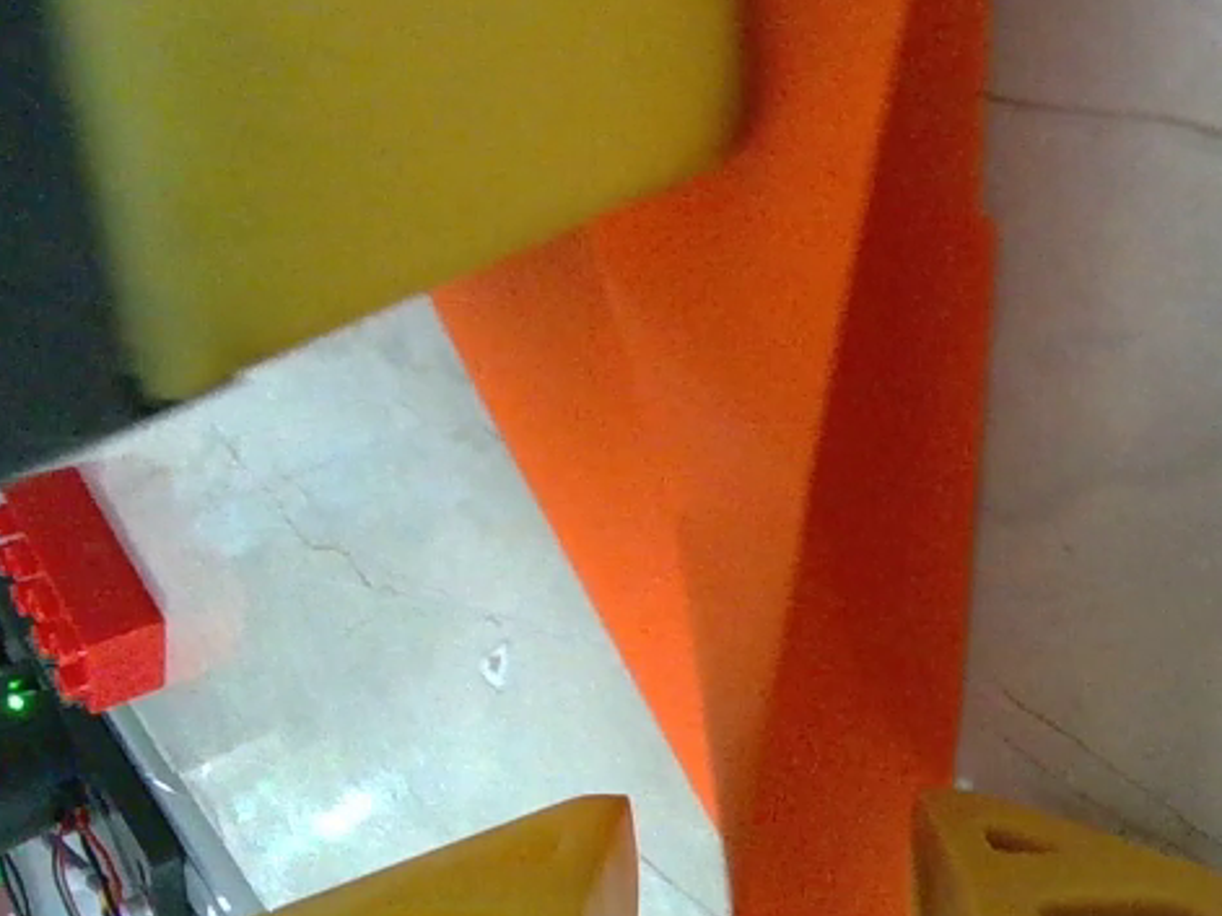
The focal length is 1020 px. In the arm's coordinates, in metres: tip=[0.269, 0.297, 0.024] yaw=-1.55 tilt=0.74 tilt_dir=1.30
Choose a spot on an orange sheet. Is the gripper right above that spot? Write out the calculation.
Orange sheet: at (779, 616)
Going straight down, the gripper lands at: (770, 849)
Gap right in the picture: about -0.001 m
Gap up in the picture: about 0.023 m
Picture right, in the arm's axes = (cos(yaw), sin(yaw)) = (cos(-1.55), sin(-1.55)) = (0.021, -1.000)
Picture up, in the arm's axes = (-sin(yaw), cos(yaw)) = (1.000, 0.021)
Move = gap right * picture right + gap up * picture up = -0.001 * (0.021, -1.000) + 0.023 * (1.000, 0.021) = (0.023, 0.001) m
Goal = tip + move = (0.269, 0.297) + (0.023, 0.001) = (0.292, 0.298) m
Distance to move = sqrt(0.023^2 + 0.001^2) = 0.023 m
Lined up (within 0.02 m)? 0.023 >= 0.02, so no
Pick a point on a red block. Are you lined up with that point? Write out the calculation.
Red block: at (76, 585)
Going straight down, the gripper lands at: (770, 849)
Gap right in the picture: about -0.253 m
Gap up in the picture: about -0.042 m (measured in the arm's xy plane; from this camera angle, the point appears above the landing spot)
Picture right, in the arm's axes = (cos(yaw), sin(yaw)) = (cos(-1.55), sin(-1.55)) = (0.021, -1.000)
Picture up, in the arm's axes = (-sin(yaw), cos(yaw)) = (1.000, 0.021)
Move = gap right * picture right + gap up * picture up = -0.253 * (0.021, -1.000) + (-0.042) * (1.000, 0.021) = (-0.047, 0.252) m
Goal = tip + move = (0.269, 0.297) + (-0.047, 0.252) = (0.222, 0.549) m
Distance to move = sqrt((-0.047)^2 + 0.252^2) = 0.256 m
Lined up (within 0.02 m)? 0.256 >= 0.02, so no
